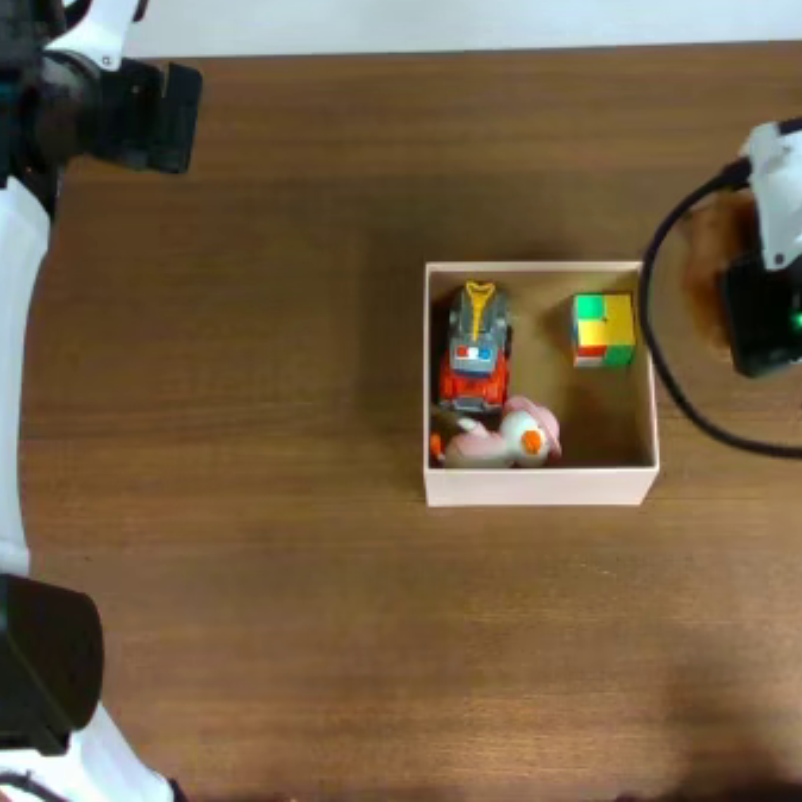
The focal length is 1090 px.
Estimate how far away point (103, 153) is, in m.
0.675
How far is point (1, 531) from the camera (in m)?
0.454
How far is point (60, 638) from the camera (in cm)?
47.7
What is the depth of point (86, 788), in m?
0.568
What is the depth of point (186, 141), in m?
0.694
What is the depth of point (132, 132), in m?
0.671
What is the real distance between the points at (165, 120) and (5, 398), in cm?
27.0
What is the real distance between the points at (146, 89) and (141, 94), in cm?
0.4
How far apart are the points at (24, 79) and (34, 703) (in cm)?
28.1
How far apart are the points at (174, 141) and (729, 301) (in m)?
0.361
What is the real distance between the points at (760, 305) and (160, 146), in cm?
38.5
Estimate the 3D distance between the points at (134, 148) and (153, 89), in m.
0.039
